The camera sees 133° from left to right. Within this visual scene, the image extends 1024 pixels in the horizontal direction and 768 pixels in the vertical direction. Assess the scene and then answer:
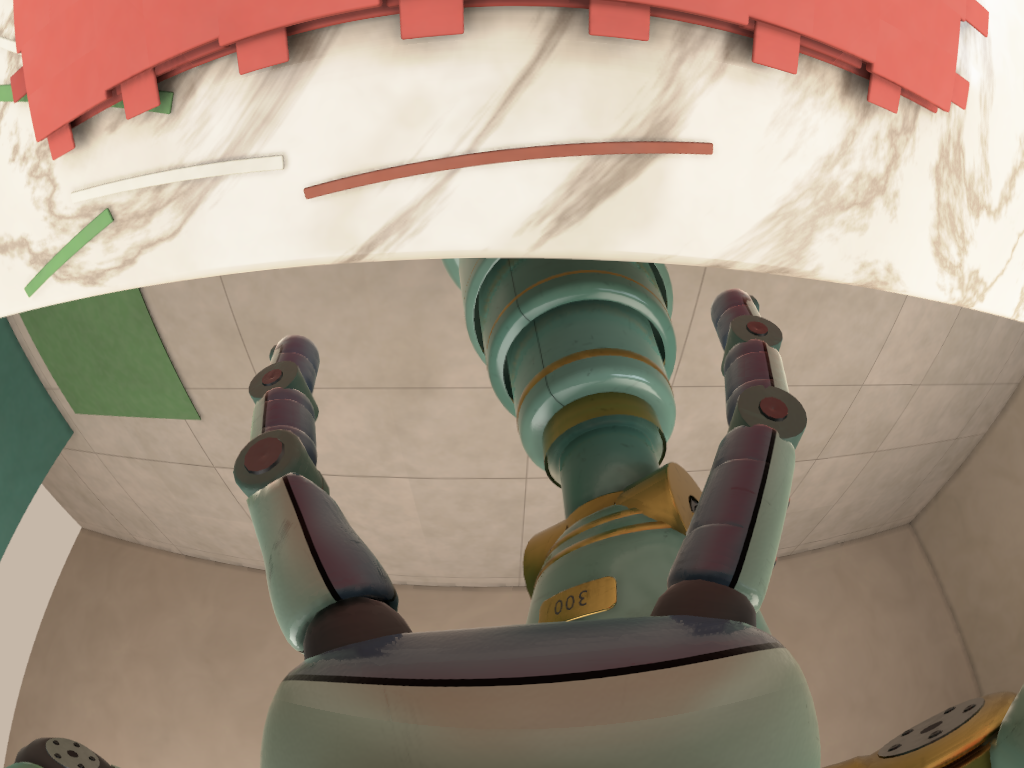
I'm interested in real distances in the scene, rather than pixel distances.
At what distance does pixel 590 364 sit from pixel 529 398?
6.8 centimetres

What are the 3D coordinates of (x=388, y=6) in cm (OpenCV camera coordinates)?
(-6.3, -19.4, 16.1)

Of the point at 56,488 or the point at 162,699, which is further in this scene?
the point at 56,488

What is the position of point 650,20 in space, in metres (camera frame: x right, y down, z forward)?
(0.078, -0.205, 0.180)

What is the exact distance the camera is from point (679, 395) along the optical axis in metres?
1.376

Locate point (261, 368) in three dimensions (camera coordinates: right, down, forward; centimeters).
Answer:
(-80.3, -5.0, 125.3)

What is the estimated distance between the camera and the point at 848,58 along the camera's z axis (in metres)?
0.162

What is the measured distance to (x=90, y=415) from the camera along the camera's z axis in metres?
1.379

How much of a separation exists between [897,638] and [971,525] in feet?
3.199

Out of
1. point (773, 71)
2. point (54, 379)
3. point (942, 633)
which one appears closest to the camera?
point (773, 71)

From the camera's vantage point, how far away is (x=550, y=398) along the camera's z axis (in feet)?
1.320

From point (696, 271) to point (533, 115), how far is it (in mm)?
1001

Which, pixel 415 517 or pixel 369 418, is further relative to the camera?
pixel 415 517

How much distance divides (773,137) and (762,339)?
0.248 meters

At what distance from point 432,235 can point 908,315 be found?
1.783 metres

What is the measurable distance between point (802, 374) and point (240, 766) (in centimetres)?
311.5

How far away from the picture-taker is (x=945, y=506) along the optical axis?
2034mm

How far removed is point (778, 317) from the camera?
1.178 meters

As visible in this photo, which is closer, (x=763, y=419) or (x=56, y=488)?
(x=763, y=419)

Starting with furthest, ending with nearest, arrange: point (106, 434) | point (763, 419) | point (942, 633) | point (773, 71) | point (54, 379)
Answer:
point (942, 633)
point (106, 434)
point (54, 379)
point (773, 71)
point (763, 419)

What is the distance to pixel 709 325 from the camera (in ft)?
3.930

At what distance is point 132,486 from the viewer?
172.7cm

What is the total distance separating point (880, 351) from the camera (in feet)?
4.161
